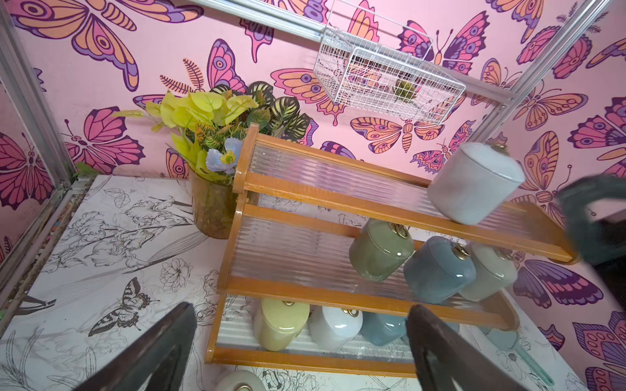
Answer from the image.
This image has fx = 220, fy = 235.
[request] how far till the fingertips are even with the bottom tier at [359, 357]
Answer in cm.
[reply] 17.4 centimeters
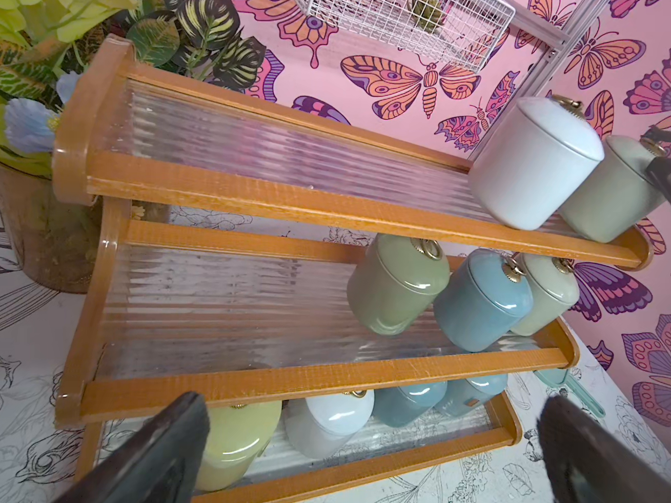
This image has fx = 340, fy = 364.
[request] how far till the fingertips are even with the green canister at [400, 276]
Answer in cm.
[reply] 17.1 centimeters
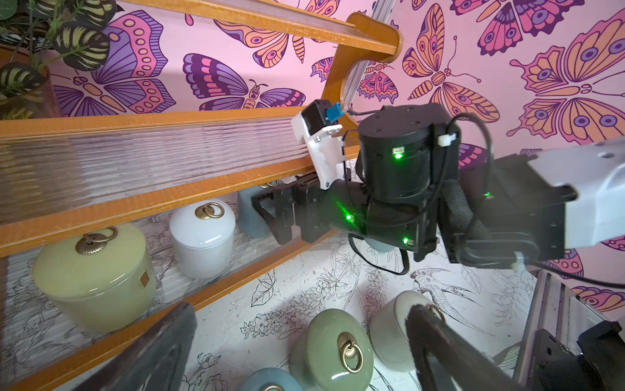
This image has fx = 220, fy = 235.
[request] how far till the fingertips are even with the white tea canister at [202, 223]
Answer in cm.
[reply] 15.1 centimeters
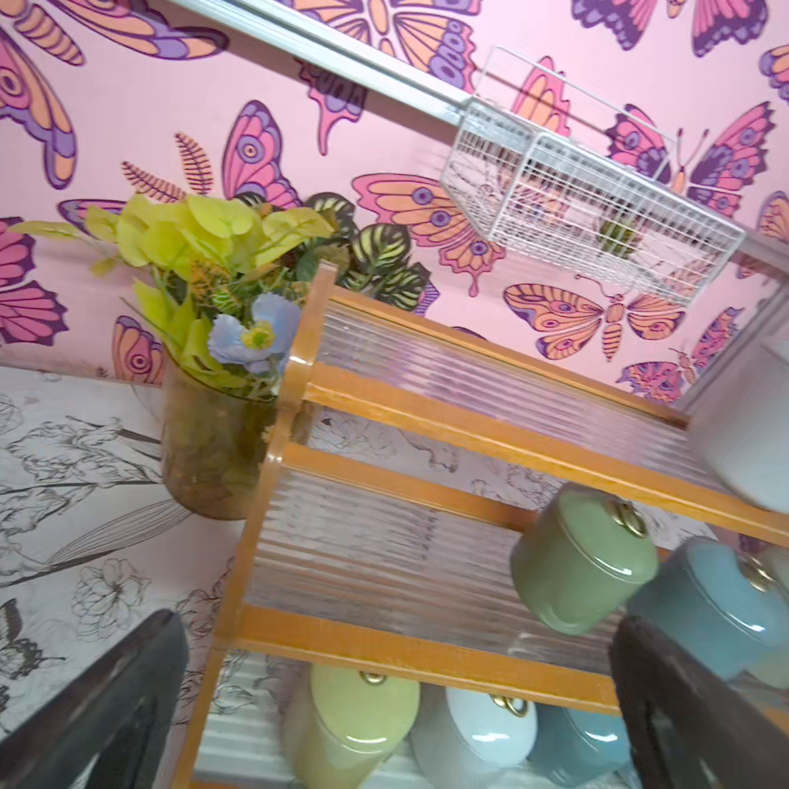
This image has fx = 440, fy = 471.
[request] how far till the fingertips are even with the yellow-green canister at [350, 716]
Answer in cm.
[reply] 9.5 centimeters
